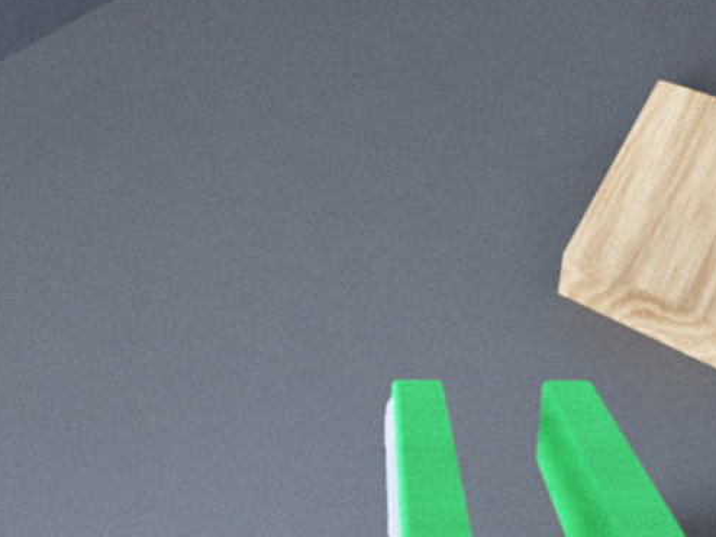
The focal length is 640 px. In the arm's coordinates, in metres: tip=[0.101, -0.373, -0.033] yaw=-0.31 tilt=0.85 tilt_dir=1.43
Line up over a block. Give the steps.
Block: at (694, 222)
Going straight down, the gripper lands at: (497, 487)
Offset right in the picture ≈ 0.048 m
Offset up in the picture ≈ 0.048 m
Picture right, in the arm's axes = (cos(yaw), sin(yaw)) = (cos(-0.31), sin(-0.31)) = (0.952, -0.305)
Picture up, in the arm's axes = (-sin(yaw), cos(yaw)) = (0.305, 0.952)
Move = offset right × picture right + offset up × picture up = 0.048 × (0.952, -0.305) + 0.048 × (0.305, 0.952) = (0.060, 0.031) m
New position = tip + move = (0.101, -0.373) + (0.060, 0.031) = (0.161, -0.342) m
Length of the move = √(0.060² + 0.031²) = 0.068 m
Lined up before the move (within 0.02 m)? 0.068 ≥ 0.02, so no
